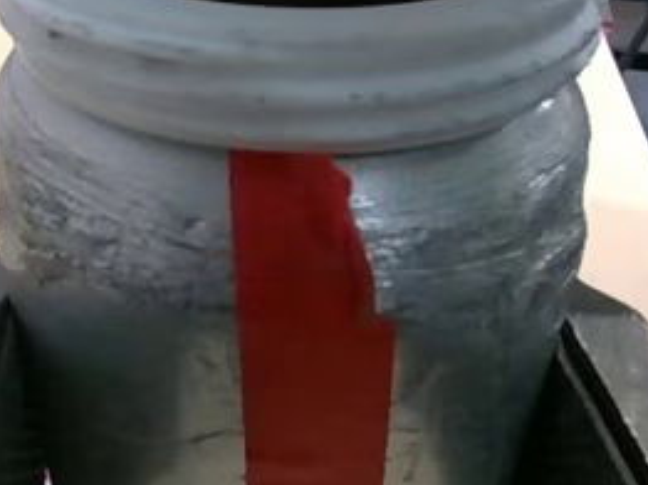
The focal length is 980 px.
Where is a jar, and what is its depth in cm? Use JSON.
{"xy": [288, 129], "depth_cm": 5.7}
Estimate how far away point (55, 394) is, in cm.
7.5
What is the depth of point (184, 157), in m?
0.060
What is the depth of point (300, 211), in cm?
5.9
